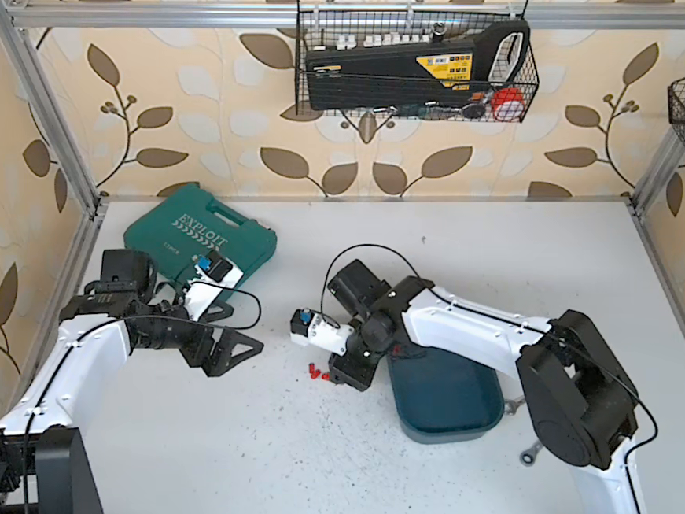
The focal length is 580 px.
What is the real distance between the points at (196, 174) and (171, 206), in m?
0.097
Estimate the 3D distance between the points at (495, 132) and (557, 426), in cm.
72.1
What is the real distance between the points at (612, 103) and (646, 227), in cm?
31.6
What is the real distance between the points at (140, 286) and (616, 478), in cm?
57.5
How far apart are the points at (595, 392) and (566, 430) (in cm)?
5.4
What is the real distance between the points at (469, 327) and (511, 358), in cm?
7.3
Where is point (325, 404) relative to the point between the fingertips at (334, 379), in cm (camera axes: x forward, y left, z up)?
-0.6, 1.4, -4.0
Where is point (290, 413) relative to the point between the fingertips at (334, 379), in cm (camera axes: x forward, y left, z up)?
-1.1, 7.1, -5.2
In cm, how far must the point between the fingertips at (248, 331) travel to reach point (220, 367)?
10.2
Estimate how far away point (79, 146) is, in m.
1.170
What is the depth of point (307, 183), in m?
1.237
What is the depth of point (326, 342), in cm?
86.2
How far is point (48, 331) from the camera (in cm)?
108.6
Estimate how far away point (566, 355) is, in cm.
60.4
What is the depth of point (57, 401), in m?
0.491
